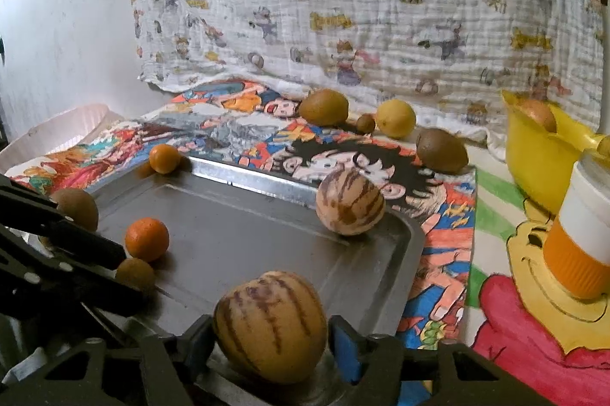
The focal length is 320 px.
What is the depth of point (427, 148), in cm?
32.8
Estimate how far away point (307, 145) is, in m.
0.394
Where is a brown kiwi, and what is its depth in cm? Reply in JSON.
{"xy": [441, 151], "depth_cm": 31.9}
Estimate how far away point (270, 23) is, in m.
0.470
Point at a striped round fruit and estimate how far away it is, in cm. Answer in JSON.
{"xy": [269, 324], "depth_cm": 11.6}
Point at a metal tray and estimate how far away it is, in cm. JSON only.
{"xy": [230, 234], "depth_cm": 25.7}
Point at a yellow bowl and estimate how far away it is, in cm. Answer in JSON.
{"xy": [542, 158], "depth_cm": 23.4}
